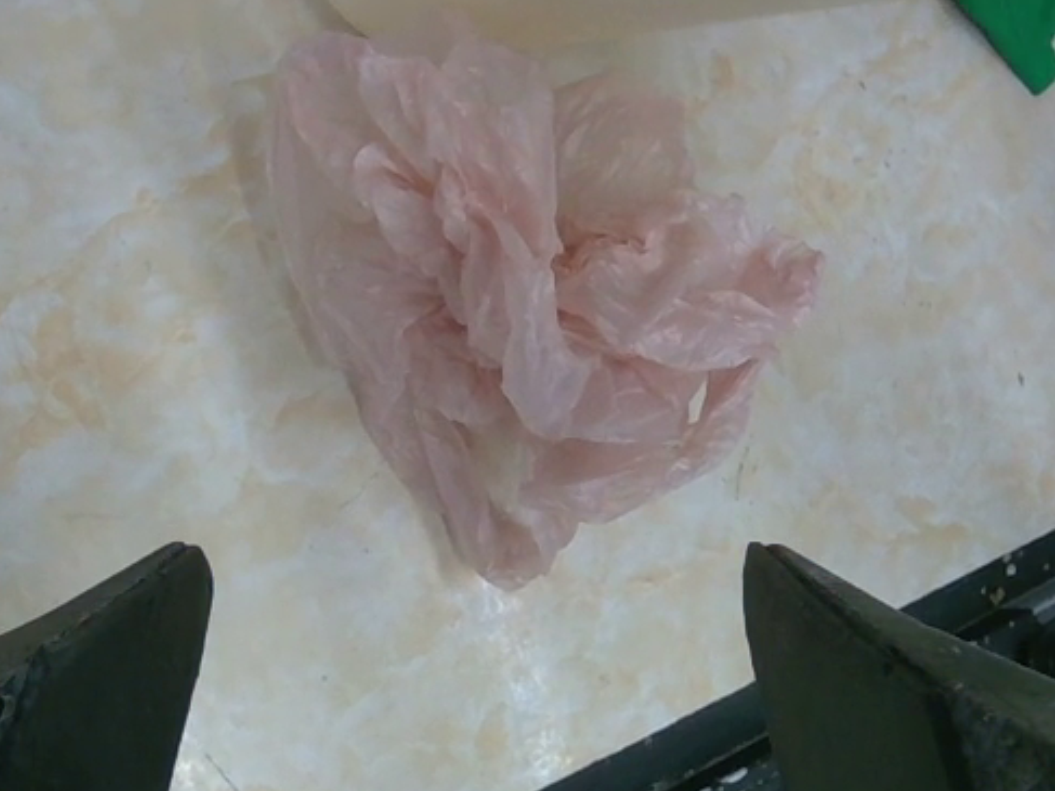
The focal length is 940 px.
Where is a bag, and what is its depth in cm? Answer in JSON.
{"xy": [555, 302], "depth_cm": 27.6}
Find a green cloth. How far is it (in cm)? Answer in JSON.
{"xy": [1021, 14], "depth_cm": 50.4}
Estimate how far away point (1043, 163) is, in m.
0.53
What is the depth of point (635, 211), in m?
0.31
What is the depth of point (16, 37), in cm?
32.9
